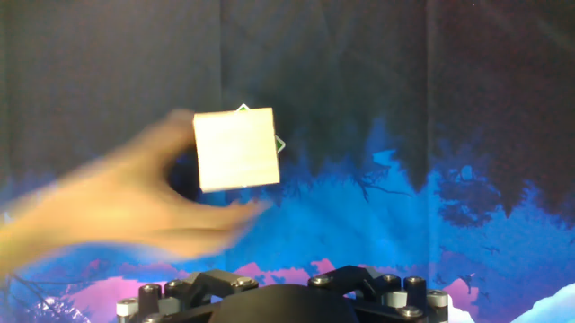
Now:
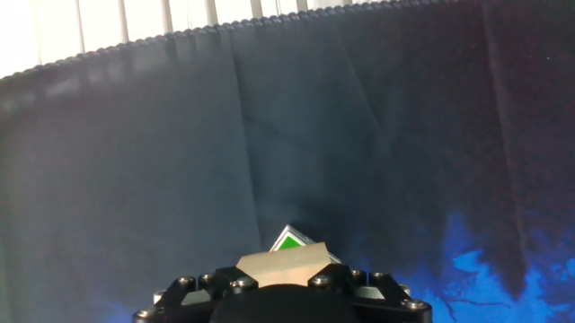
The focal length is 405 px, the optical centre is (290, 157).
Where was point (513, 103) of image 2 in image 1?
[440, 36]
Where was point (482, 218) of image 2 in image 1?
[400, 125]
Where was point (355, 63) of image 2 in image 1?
out of view
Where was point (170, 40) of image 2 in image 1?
out of view
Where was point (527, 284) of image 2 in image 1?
[428, 181]
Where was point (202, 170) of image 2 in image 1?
[181, 55]
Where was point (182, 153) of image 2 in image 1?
[166, 40]
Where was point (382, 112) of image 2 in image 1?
[334, 29]
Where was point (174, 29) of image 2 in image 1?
out of view
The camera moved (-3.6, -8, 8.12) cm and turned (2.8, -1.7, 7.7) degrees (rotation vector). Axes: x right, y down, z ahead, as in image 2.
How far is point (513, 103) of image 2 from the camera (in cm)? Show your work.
Match in image 1: (440, 36)
Lens distortion: small
With the camera's turn undone = (440, 36) rotated by (-2.8, 1.7, -7.7) degrees = (435, 36)
Disparity in x = 435 - 513 = -78 px
Pixels from centre = 435 - 290 = 145 px
Depth = (focal length · move right - pixels from centre · move ahead) / disparity = (405 · (-3.6) - 145 · 8.12) / (-78) = (-1458 - 1177.4) / (-78) = -2635.4 / (-78) = 33.8 cm
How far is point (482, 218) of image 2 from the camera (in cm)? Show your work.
Match in image 1: (400, 125)
Lens distortion: small
With the camera's turn undone = (400, 125) rotated by (-2.8, 1.7, -7.7) degrees = (409, 129)
Disparity in y = 129 - 218 = -89 px
Pixels from centre = 129 - 157 = -28 px
Depth = (focal length · move down - pixels from centre · move ahead) / disparity = (405 · (-8) - (-28) · 8.12) / (-89) = (-3240 - (-227.36)) / (-89) = -3012.64 / (-89) = 33.8 cm
